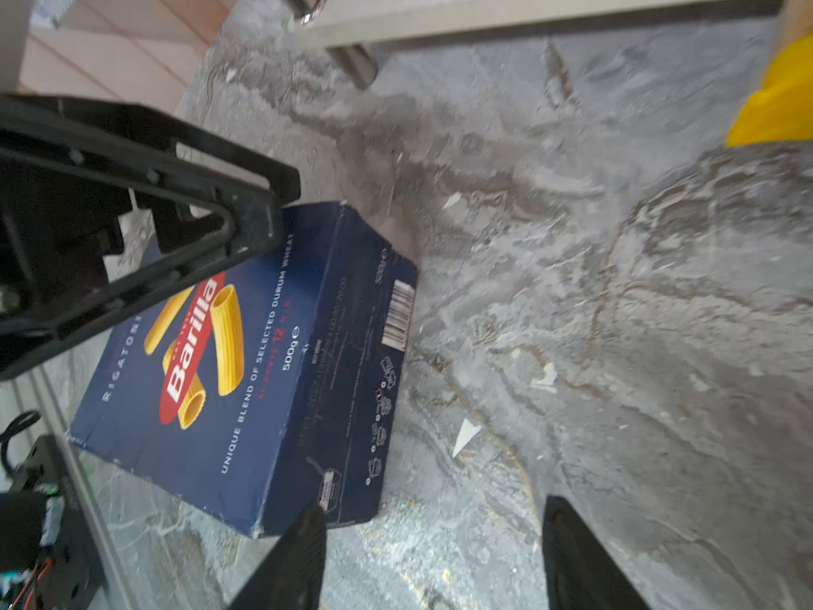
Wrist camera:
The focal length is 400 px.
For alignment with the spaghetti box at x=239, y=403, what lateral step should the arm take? 3.2 in to the left
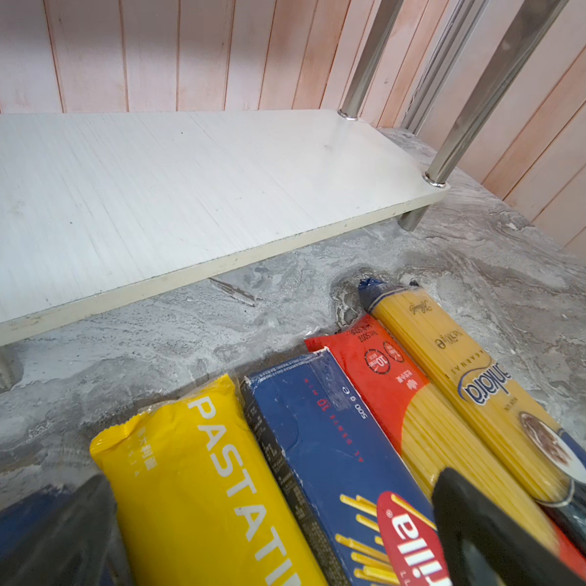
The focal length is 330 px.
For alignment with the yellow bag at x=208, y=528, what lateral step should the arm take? 1.2 in to the left
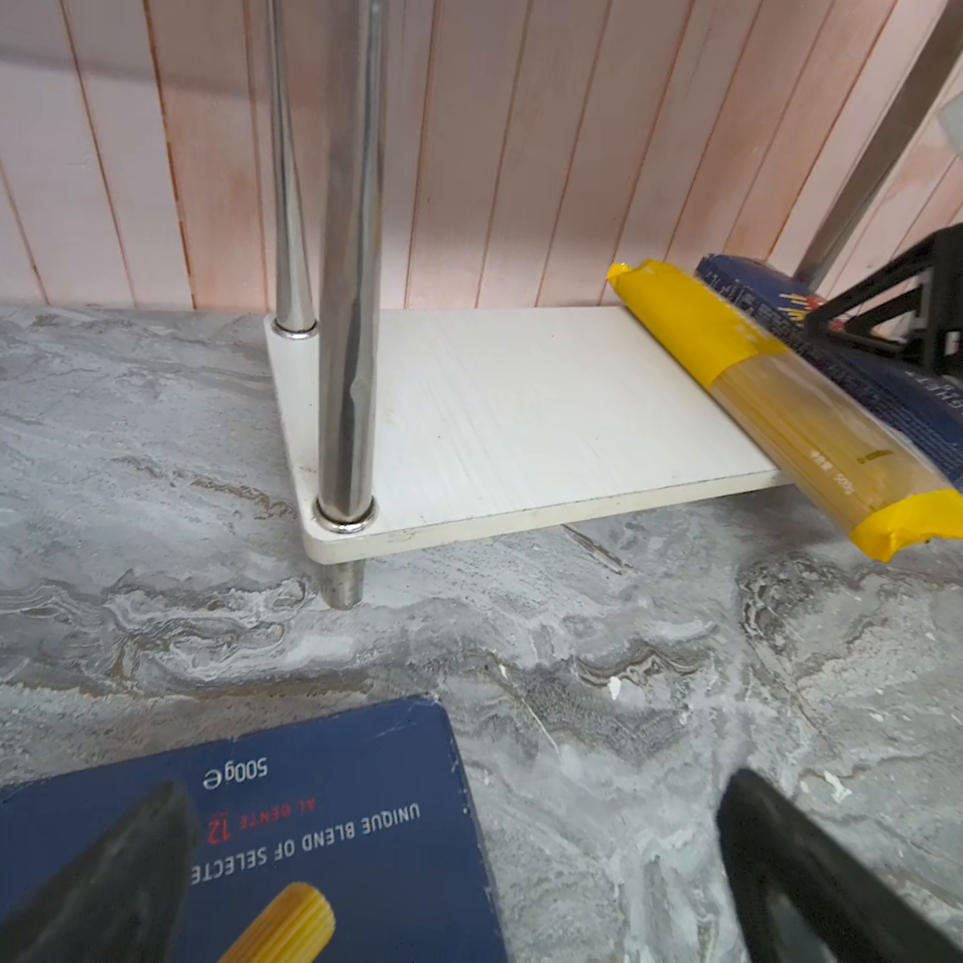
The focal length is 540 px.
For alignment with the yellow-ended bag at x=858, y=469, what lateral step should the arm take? 9.3 in to the right
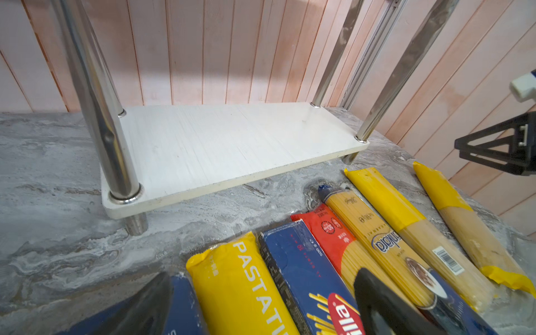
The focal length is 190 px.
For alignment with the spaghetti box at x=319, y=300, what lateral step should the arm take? 2.3 in to the right
